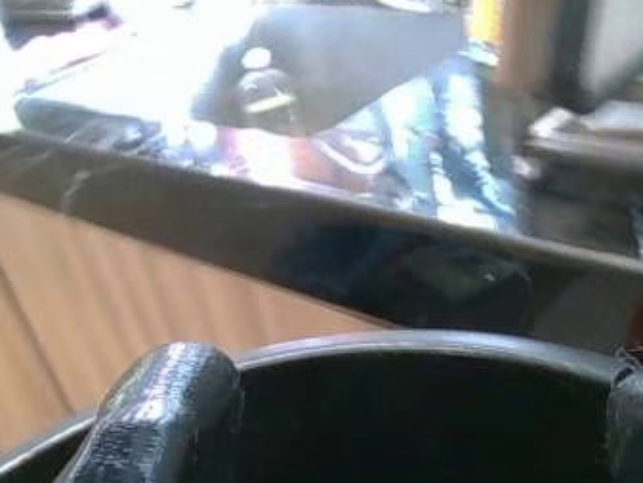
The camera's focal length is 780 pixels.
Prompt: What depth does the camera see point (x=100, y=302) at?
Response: The depth is 0.975 meters.

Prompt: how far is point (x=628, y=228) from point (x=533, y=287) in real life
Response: Straight line: 0.063 meters.

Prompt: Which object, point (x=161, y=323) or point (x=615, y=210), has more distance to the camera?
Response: Point (x=161, y=323) sits farther back.

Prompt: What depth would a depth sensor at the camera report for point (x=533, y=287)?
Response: 0.454 meters or so.

